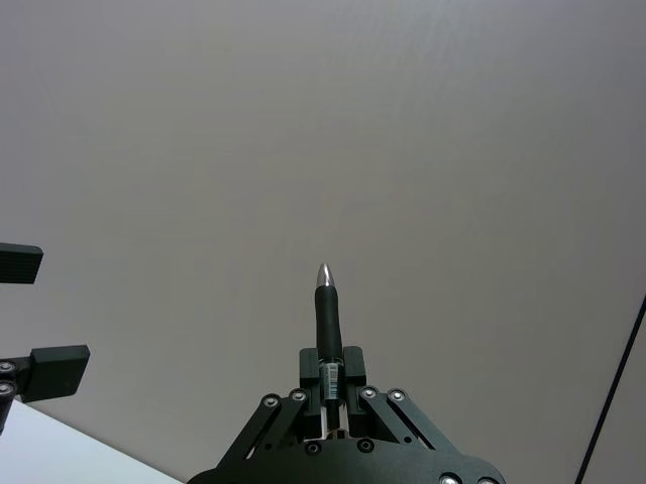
### Camera distance of point [168, 229] (centimeters)? Just the number.
35.6

### From this vantage point, how far off is point [329, 365] (centimeters)? Just the number.
15.5

### How far back from the lens is point [288, 34] (centimeters)? Just the number.
34.1

### Depth to point [188, 204], please. (Unit: centimeters) Just the number.
35.3

### So how far away from us is point [218, 336] in this picture (centimeters)? Just the number.
34.3

### please estimate depth for point [323, 271]
(Unit: centimeters) Just the number.
18.1

### distance from camera to point [625, 113] (centimeters)? Just the number.
28.7

### what's the real distance point [329, 365] to point [218, 336]
(Unit: centimeters) Just the number.
21.2

